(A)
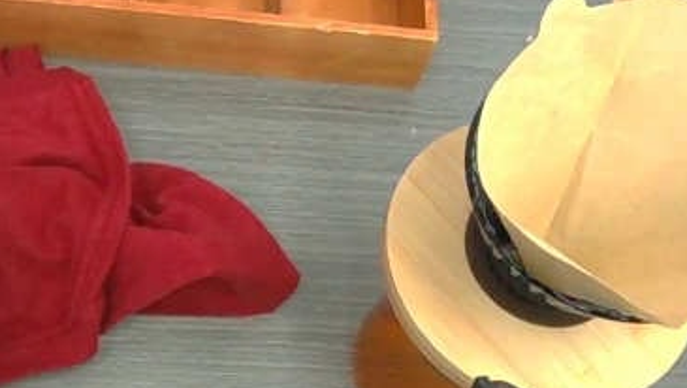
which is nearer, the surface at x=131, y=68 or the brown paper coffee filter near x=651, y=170 the brown paper coffee filter near x=651, y=170
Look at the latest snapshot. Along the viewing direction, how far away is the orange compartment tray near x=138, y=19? 46.0 centimeters
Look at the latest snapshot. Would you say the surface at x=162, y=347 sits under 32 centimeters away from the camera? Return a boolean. false
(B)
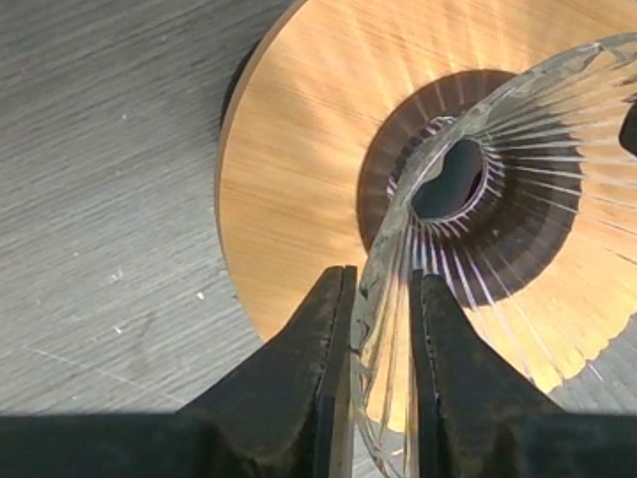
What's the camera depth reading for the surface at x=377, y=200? 18.0 centimeters
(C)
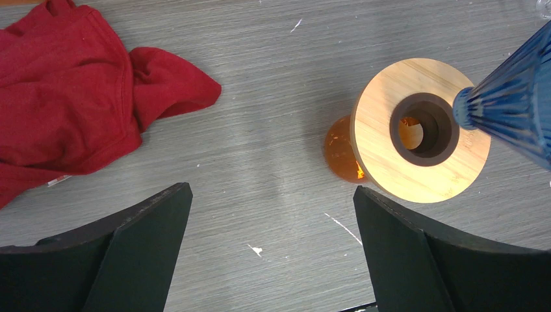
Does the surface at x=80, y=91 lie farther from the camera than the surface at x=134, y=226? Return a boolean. true
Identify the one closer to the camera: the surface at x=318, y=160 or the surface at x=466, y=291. the surface at x=466, y=291
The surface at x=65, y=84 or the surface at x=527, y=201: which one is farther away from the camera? the surface at x=527, y=201
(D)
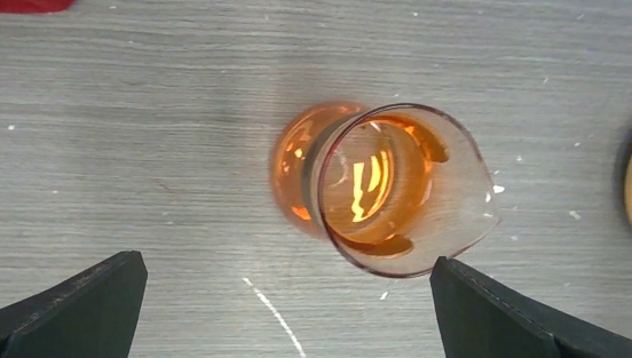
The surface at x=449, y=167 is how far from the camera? 23.3 centimeters
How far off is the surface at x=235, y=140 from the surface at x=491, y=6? 19.1 centimeters
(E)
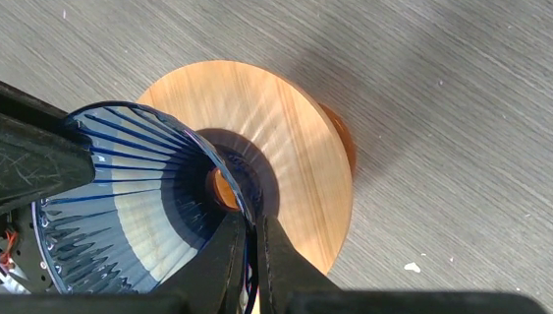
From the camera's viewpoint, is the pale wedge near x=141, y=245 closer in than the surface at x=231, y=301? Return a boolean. false
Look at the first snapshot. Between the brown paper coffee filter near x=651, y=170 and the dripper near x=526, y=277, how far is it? 7.0 centimeters
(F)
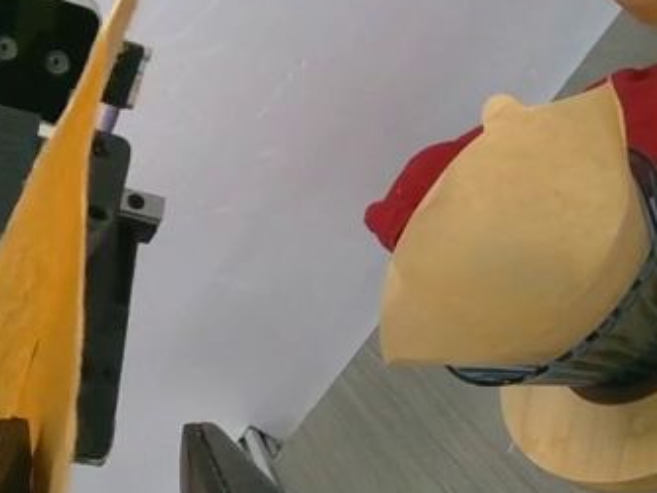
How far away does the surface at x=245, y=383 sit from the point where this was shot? 81.9 centimeters
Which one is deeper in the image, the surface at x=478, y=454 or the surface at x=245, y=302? the surface at x=245, y=302
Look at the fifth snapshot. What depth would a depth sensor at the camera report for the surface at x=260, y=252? 10.5 centimeters
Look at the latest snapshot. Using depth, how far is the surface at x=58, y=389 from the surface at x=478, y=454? 48.5 centimeters
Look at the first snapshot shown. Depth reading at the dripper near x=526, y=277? 25.7 centimeters
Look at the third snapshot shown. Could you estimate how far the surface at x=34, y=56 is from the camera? 28.6 centimeters
